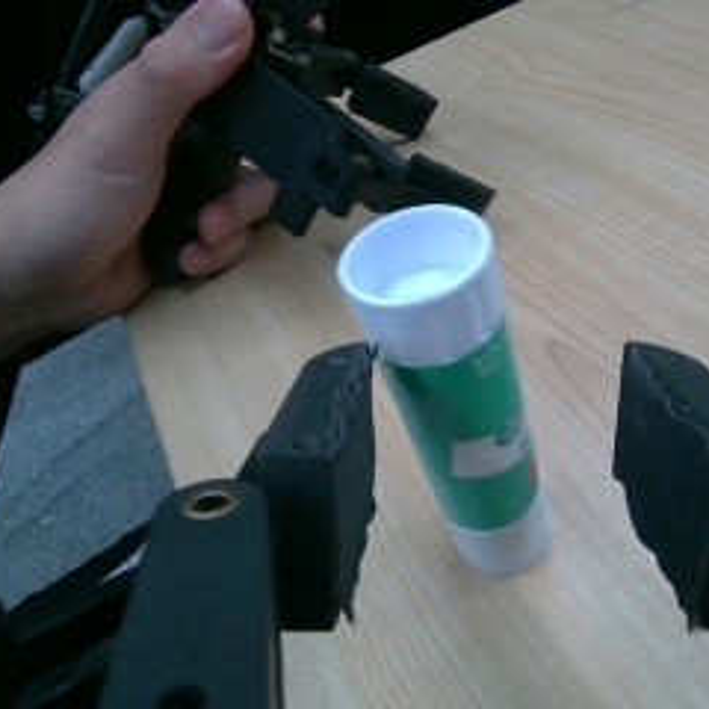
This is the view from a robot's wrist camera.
The width of the smooth green-and-white cylindrical plastic tube at (418, 267) is 2 centimetres.
